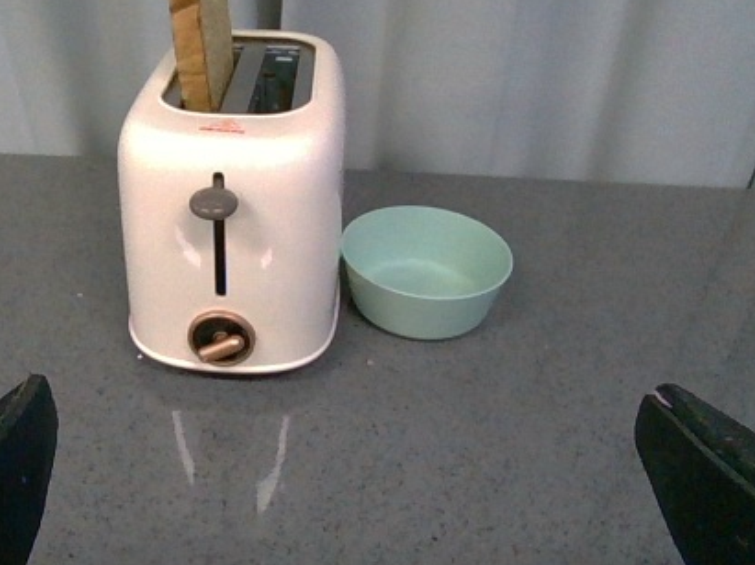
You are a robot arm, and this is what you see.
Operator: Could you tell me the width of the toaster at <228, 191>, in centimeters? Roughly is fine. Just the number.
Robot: 12
